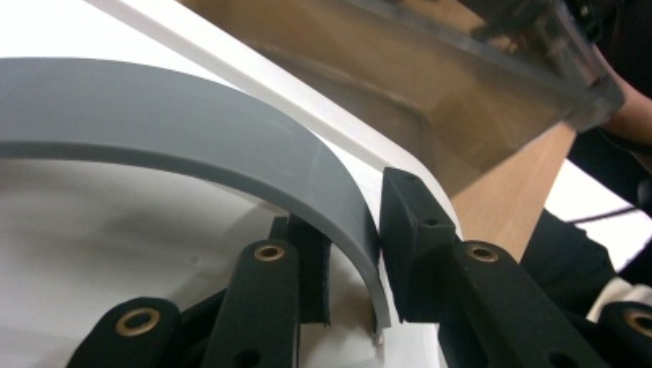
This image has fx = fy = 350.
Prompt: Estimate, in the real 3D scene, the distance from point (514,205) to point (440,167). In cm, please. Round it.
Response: 7cm or so.

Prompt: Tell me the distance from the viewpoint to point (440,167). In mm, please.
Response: About 302mm.

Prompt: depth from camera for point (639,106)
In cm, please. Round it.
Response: It's about 41cm away.

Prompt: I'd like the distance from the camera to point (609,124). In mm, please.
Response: Estimated at 430mm.

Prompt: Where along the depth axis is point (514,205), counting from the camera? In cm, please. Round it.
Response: Point (514,205) sits about 31cm away.

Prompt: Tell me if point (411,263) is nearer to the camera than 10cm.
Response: Yes.

